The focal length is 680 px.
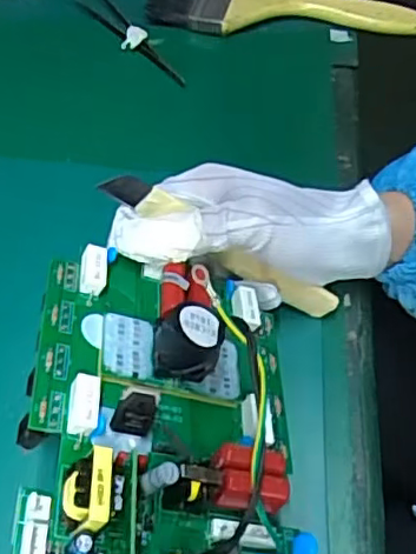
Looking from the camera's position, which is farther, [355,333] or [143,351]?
[355,333]

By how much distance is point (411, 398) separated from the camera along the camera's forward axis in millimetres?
472

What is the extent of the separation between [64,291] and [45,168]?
14.7cm

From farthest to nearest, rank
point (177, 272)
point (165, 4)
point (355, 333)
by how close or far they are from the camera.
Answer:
point (165, 4), point (355, 333), point (177, 272)

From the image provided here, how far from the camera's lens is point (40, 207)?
41.5 cm

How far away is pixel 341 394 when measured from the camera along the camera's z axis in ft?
1.17

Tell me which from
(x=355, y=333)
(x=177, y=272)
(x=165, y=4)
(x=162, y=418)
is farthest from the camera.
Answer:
(x=165, y=4)

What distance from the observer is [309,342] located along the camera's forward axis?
0.37 meters

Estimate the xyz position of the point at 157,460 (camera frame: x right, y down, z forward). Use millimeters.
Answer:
(-20, 73, 276)

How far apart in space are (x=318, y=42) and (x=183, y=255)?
0.962ft

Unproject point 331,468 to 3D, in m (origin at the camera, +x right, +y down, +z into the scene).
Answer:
(0.058, 0.091, 0.334)

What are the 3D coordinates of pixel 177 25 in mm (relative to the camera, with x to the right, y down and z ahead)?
(-23, -187, 496)

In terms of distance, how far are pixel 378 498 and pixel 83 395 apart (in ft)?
0.52

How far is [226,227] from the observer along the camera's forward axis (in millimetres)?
314

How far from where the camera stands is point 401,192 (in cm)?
36.6

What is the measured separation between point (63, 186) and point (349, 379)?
0.677 feet

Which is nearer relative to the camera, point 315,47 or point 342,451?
point 342,451

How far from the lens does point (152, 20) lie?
1.635 ft

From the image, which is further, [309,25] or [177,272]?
[309,25]

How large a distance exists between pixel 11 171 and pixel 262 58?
239mm

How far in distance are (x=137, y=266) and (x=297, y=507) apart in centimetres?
13.3

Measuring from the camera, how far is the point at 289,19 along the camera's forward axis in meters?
0.51

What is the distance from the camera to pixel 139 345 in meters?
0.30
